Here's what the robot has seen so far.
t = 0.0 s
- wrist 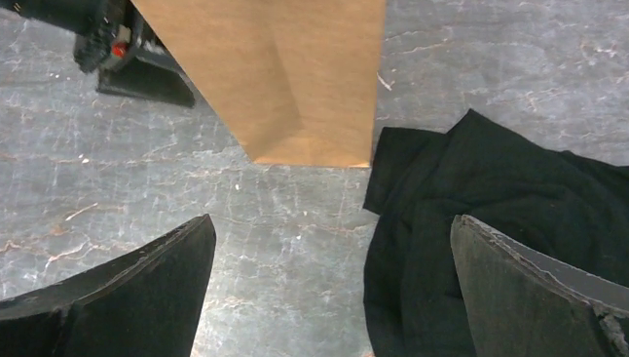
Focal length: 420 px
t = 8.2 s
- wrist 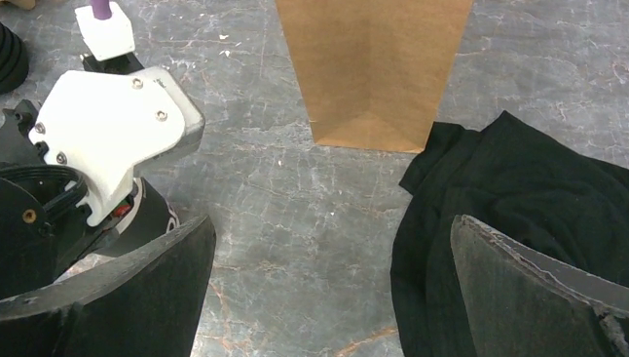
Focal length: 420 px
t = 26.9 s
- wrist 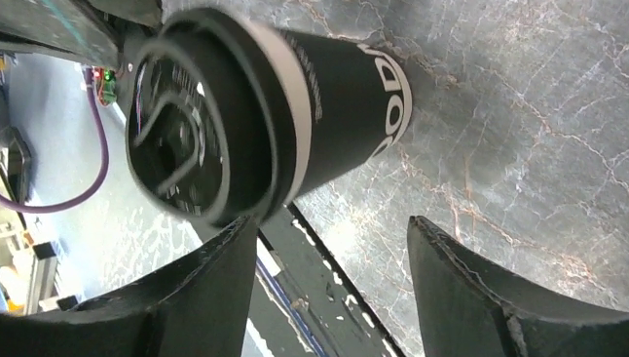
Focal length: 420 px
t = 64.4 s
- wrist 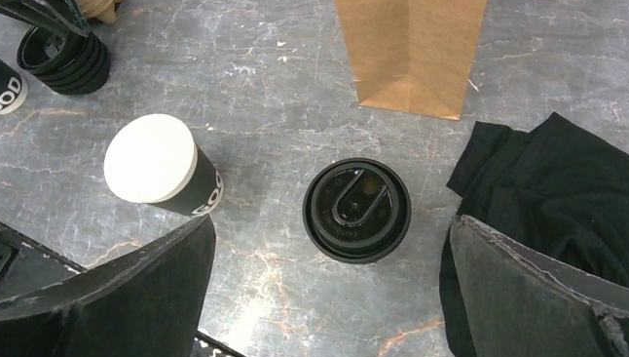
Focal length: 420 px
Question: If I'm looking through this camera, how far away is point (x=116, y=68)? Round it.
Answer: 23 in

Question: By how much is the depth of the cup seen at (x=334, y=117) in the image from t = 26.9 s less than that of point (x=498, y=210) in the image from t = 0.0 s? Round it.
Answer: 7 in

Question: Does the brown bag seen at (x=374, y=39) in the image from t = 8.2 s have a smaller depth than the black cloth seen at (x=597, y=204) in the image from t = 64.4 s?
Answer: yes

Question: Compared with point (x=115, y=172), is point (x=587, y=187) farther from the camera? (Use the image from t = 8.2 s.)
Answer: yes

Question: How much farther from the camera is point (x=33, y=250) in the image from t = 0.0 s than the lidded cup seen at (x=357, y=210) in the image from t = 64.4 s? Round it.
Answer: 3 in

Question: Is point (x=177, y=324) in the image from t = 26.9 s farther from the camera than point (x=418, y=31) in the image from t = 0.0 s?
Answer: no

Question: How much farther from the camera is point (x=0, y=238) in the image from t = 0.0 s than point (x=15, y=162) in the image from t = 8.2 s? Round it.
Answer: 8 in

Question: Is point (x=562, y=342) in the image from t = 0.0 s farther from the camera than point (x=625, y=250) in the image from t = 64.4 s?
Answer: no

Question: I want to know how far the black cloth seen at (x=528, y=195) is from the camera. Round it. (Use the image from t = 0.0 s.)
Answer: 13 in

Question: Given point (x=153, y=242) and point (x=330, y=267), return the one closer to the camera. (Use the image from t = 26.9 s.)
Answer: point (x=330, y=267)

